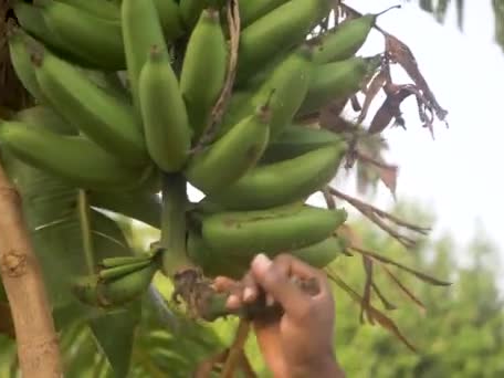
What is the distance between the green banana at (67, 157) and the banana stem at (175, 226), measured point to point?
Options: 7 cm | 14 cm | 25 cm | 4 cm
14 cm
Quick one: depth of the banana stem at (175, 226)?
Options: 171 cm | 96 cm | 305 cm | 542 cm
171 cm
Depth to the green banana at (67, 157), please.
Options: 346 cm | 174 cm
174 cm
